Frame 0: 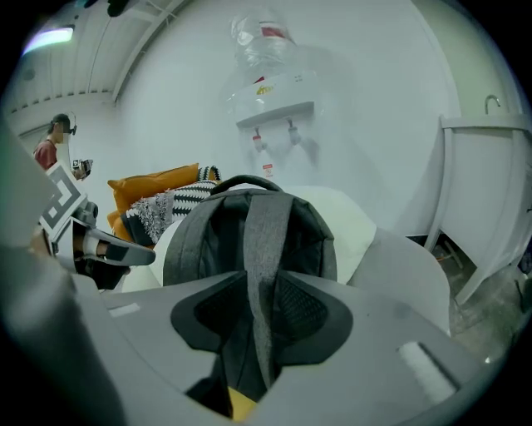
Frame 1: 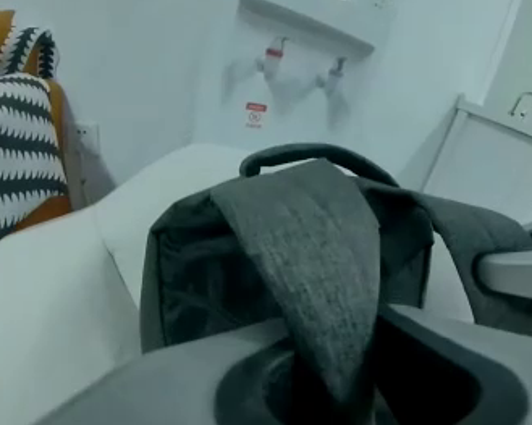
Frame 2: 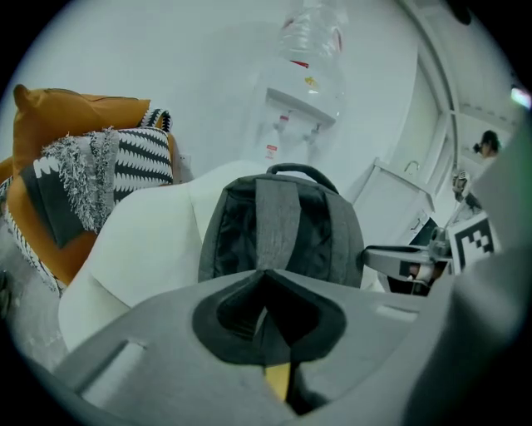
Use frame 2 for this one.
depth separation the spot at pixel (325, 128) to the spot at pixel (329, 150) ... 36 cm
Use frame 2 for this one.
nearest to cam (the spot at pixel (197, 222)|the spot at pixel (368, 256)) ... The spot at pixel (368, 256)
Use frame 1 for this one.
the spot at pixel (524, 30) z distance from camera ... 74 cm
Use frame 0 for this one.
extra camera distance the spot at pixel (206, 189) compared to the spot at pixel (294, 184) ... 28 cm
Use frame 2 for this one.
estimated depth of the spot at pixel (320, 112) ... 32 cm
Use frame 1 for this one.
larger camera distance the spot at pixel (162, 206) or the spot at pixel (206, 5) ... The spot at pixel (206, 5)
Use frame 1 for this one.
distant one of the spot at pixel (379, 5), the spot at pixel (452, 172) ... The spot at pixel (452, 172)
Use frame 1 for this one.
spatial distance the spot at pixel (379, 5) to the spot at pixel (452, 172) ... 91 cm
